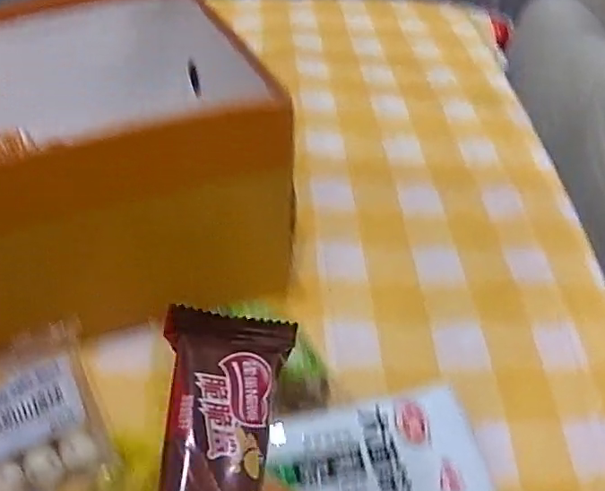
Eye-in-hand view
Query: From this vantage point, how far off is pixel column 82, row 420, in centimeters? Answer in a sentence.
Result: From where the picture was taken, pixel column 82, row 420 is about 25.9 cm away.
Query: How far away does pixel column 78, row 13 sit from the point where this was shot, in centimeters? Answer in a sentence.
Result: Pixel column 78, row 13 is at a depth of 42.3 cm.
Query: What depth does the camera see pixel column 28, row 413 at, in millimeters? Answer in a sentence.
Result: The estimated depth of pixel column 28, row 413 from the camera is 265 mm.
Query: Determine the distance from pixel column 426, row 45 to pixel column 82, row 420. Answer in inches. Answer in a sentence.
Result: From pixel column 426, row 45 to pixel column 82, row 420 it is 20.0 in.
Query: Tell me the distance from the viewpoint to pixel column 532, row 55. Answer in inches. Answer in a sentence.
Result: From the lens, pixel column 532, row 55 is about 33.8 in away.
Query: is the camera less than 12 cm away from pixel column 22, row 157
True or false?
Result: false
